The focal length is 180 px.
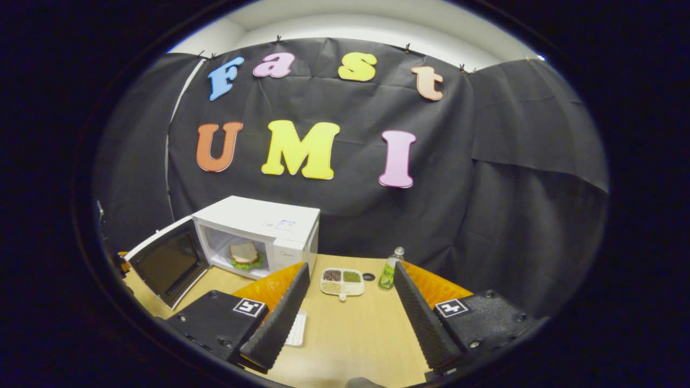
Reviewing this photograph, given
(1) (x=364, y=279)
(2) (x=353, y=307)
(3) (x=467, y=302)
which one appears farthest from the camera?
(1) (x=364, y=279)

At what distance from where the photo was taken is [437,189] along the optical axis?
78.9 centimetres

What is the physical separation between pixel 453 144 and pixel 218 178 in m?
1.28

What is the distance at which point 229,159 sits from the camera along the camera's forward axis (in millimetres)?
749

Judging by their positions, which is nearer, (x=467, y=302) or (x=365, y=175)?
(x=467, y=302)

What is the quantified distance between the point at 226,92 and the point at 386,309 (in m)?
1.41

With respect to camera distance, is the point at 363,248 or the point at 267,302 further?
the point at 363,248

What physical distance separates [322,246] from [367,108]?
83.3cm

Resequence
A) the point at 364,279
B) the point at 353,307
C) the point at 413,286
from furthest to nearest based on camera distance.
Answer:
the point at 364,279
the point at 353,307
the point at 413,286

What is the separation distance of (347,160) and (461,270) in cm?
91.3

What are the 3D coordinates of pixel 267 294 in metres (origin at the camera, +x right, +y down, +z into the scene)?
(-0.052, 0.072, 0.089)

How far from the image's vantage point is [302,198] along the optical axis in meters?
0.82

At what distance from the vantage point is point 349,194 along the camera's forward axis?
816 millimetres

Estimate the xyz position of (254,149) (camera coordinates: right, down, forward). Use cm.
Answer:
(-46.4, -27.6, 75.0)

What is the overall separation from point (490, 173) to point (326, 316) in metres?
0.96

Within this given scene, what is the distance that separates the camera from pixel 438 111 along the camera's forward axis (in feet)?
2.25

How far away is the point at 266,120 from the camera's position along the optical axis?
2.357 ft

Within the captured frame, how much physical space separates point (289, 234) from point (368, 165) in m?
0.52

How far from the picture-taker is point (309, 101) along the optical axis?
0.72 metres

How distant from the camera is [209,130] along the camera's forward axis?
0.69 m

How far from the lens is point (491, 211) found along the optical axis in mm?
612

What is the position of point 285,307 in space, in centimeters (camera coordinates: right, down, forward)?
(-3.7, 7.5, 8.0)

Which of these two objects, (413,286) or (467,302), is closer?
(467,302)
